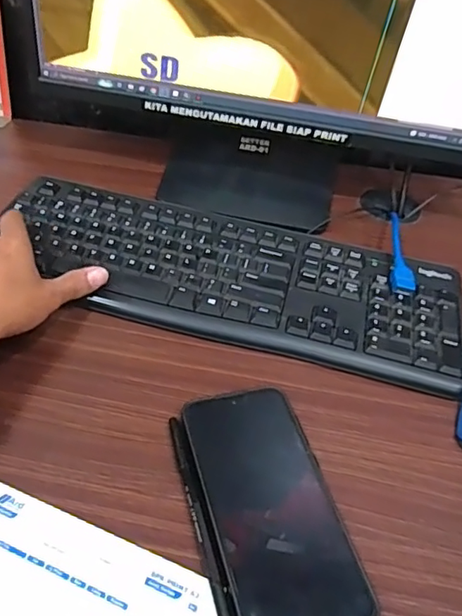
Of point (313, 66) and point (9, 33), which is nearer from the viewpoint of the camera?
point (313, 66)

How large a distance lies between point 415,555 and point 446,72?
0.408 m

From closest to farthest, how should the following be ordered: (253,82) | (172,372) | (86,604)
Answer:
(86,604), (172,372), (253,82)

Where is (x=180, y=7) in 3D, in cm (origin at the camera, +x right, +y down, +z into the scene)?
(-4.9, -28.4, 49.4)

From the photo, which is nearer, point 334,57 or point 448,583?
point 448,583

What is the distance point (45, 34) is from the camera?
52.3cm

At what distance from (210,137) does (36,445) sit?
431 mm

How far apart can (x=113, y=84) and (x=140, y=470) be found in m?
0.403

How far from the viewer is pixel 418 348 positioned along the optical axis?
0.449 meters

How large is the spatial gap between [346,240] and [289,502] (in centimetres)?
30.9

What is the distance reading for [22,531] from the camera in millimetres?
322

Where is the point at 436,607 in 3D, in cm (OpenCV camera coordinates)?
(11.8, 17.5, 33.3)

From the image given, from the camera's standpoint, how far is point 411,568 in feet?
1.137

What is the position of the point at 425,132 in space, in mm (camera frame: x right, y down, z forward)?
(187, -173, 544)

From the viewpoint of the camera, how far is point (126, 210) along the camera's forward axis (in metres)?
0.531

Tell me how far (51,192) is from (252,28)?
0.253 meters

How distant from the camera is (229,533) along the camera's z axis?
33.2cm

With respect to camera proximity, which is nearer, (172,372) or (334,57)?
(172,372)

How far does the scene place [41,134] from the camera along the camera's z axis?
68.3 centimetres

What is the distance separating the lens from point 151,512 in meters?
0.344

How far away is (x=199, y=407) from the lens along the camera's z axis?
38.9cm

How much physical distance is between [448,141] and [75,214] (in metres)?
0.375

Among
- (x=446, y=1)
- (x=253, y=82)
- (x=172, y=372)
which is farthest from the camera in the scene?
(x=253, y=82)
